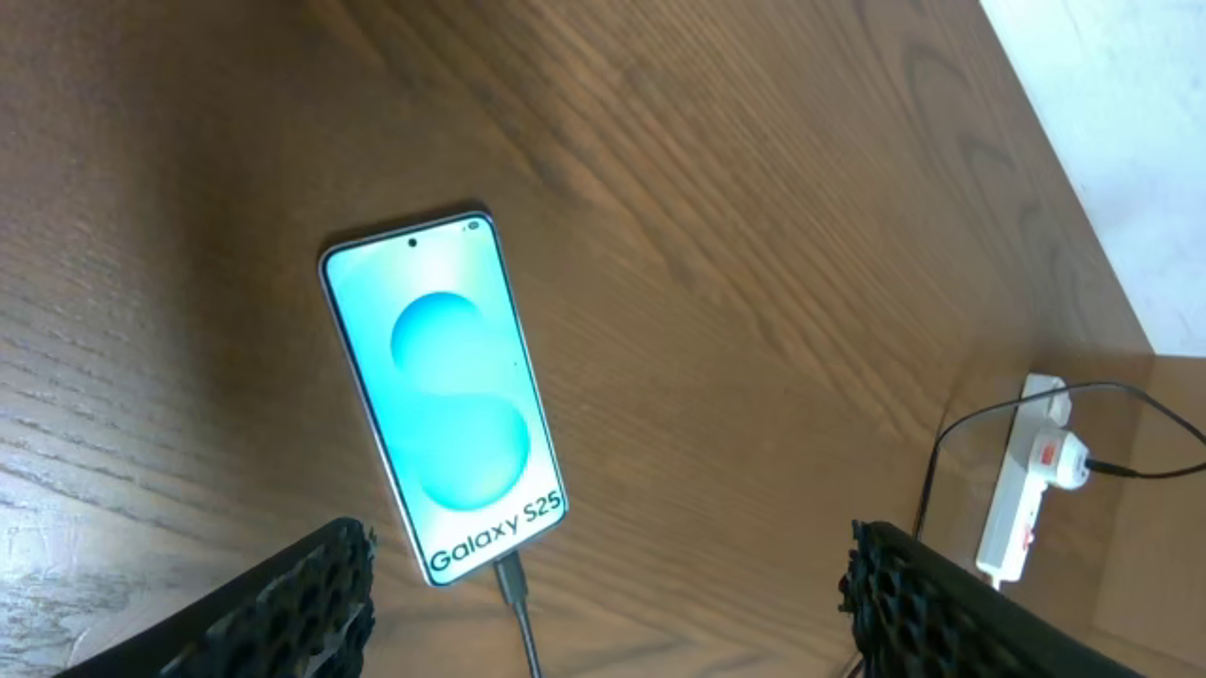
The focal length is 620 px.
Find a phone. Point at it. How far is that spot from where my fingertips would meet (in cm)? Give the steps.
Where the fingertips would meet: at (601, 557), depth ≈ 9.5 cm
Phone: at (417, 289), depth ≈ 23.3 cm
Ahead = object depth − fingertip depth = 23.3 − 9.5 = 13.8 cm
Right of the fingertips ≈ -7.2 cm
Down from the fingertips ≈ -5.3 cm
Straight-line distance = √(ahead² + right² + down²) = √(13.8² + (-7.2)² + (-5.3)²) = 16.4 cm
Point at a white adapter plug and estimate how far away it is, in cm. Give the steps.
Pixel: (1044, 451)
Edges: (1015, 580), (1065, 394)
Size in the image = √((1065 − 1015)² + (580 − 394)²) = 193 px
True size ≈ 18.9 cm
Distance from the camera = focal length × true size ÷ size in the image = 620 × 18.9 ÷ 193 = 60.7 cm
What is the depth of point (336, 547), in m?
0.088
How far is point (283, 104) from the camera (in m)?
0.208
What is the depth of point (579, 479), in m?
0.298
